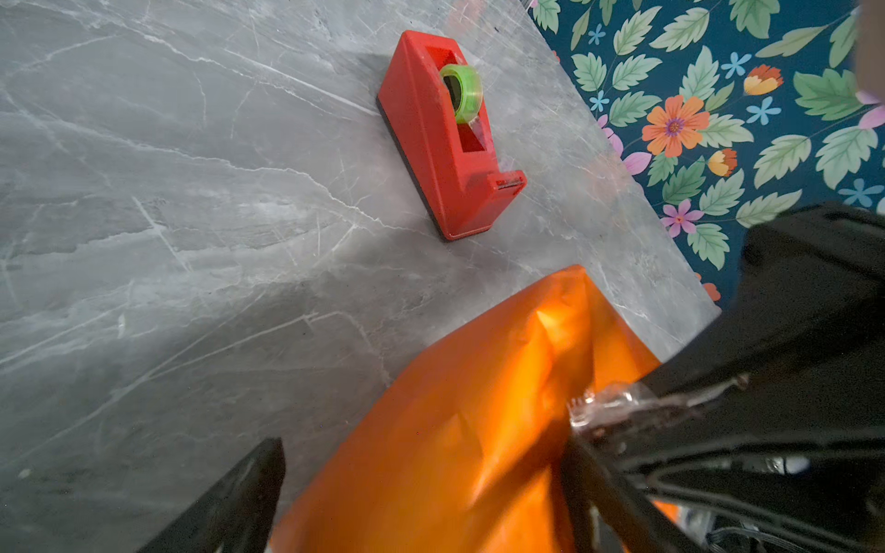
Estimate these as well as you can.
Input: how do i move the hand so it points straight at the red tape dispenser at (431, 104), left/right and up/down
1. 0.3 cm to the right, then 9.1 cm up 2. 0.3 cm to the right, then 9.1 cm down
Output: 1.
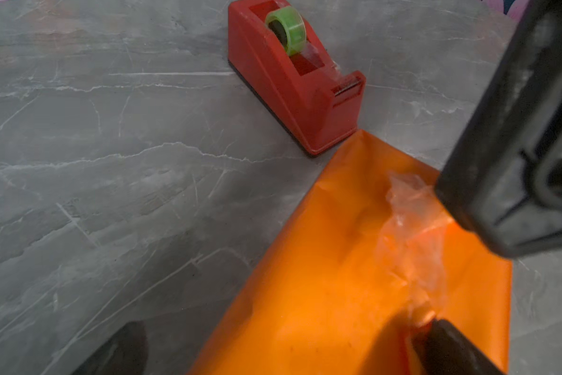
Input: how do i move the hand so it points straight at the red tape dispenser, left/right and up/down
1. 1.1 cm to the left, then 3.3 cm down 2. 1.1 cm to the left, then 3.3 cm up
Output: 2.
